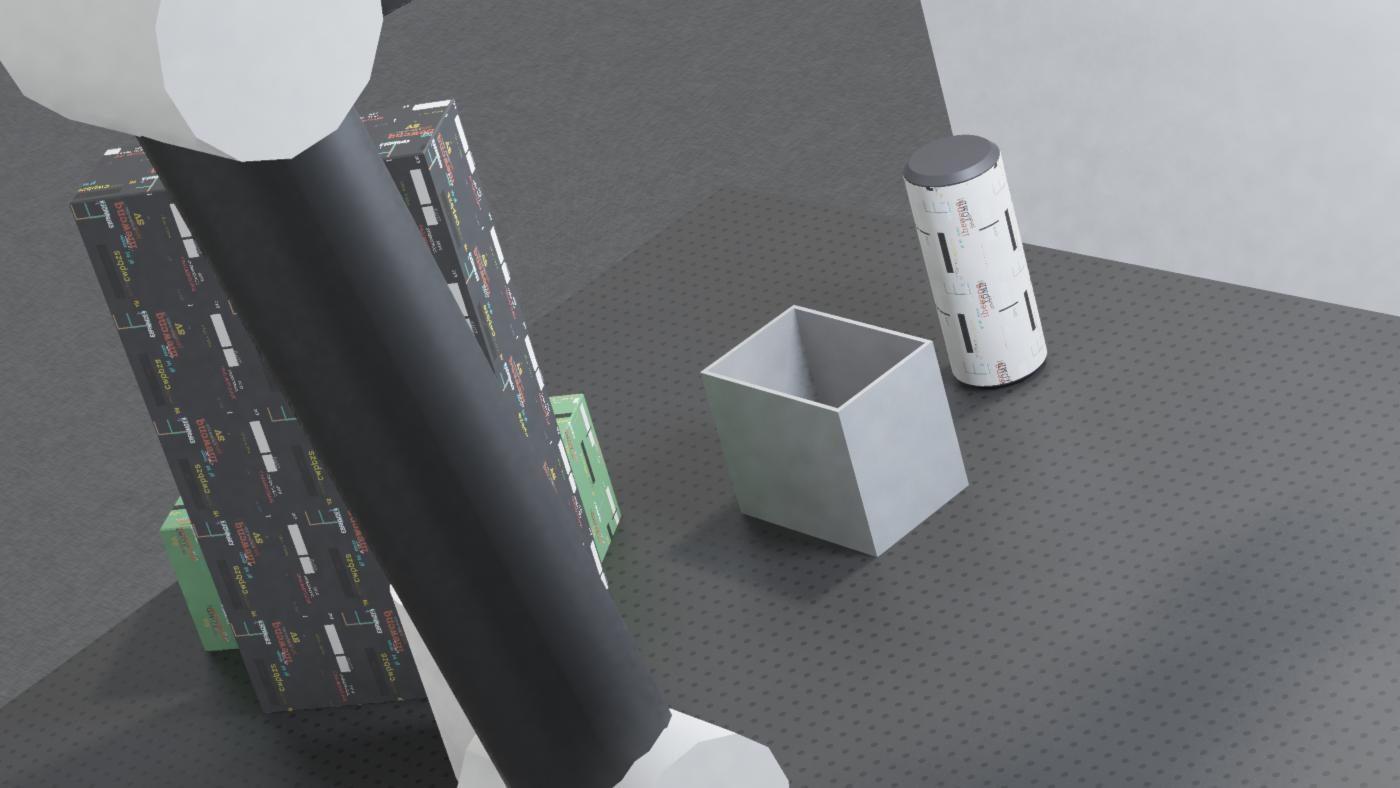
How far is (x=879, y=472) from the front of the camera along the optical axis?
179.9cm

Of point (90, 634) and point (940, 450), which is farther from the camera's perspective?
point (90, 634)

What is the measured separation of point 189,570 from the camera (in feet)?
6.134

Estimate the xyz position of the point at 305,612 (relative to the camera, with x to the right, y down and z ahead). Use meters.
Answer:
(-0.200, 0.111, 1.788)

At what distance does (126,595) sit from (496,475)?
2.634 m

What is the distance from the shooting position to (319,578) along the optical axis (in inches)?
69.88

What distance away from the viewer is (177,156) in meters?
1.245

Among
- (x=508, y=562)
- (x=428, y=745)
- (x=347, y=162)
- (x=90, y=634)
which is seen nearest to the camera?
(x=347, y=162)

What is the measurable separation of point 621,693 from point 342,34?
0.320m

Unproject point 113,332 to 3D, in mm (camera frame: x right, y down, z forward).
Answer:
(-748, -78, 4500)

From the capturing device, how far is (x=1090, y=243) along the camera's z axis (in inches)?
92.95

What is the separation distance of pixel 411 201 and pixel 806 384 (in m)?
0.325

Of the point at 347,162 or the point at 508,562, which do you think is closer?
the point at 347,162

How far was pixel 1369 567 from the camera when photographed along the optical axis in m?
1.693

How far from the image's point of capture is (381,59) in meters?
5.056

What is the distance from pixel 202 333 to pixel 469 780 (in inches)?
13.05

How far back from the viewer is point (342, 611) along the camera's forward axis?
178.3cm
